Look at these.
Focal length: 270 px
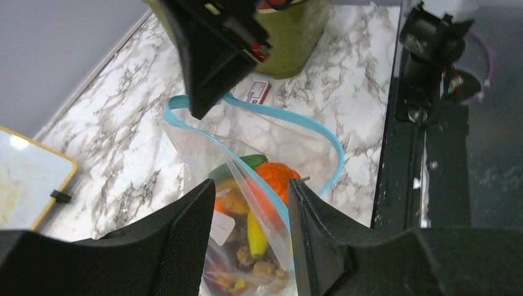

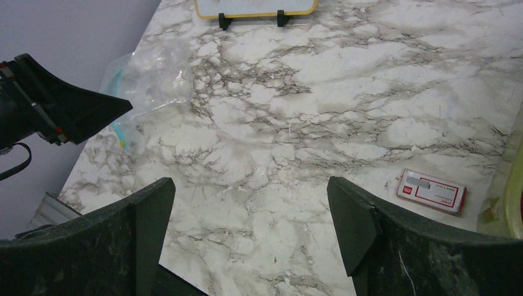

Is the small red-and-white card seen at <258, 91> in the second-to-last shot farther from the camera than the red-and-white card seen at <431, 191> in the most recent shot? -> Yes.
